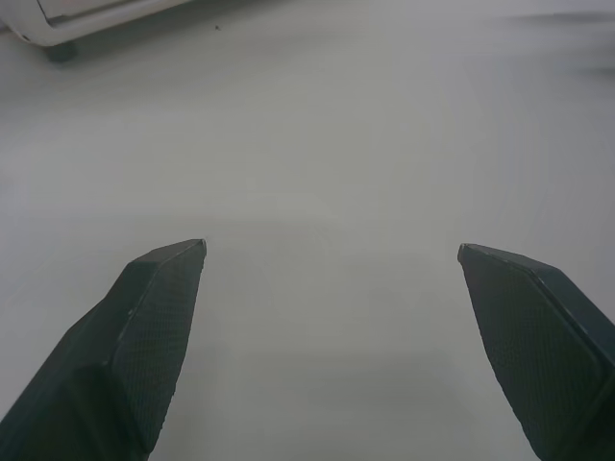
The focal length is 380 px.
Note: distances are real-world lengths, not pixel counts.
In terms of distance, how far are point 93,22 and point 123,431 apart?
231 millimetres

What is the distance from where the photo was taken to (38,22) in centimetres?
20.0

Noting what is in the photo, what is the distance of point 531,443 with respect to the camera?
0.069 meters

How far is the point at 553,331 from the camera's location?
6.5 cm

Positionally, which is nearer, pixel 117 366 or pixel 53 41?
pixel 117 366

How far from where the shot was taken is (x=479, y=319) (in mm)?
87

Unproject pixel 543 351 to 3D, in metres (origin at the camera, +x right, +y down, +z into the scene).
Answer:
(0.042, 0.022, 0.067)

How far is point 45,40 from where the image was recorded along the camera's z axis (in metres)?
0.207

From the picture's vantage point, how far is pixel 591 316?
0.062m

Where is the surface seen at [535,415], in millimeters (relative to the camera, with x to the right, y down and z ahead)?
(41, 33, 68)

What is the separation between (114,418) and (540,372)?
7.3 cm

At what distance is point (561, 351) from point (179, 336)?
72 millimetres

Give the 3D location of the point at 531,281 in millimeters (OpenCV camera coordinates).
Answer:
(43, 10, 71)

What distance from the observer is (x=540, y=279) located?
0.071 m

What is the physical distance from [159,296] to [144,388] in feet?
0.053

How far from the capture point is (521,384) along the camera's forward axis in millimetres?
72

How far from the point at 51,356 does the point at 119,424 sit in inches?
0.61

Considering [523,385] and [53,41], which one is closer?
[523,385]

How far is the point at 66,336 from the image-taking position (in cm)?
6.2

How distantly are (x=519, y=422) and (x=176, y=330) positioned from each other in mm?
73
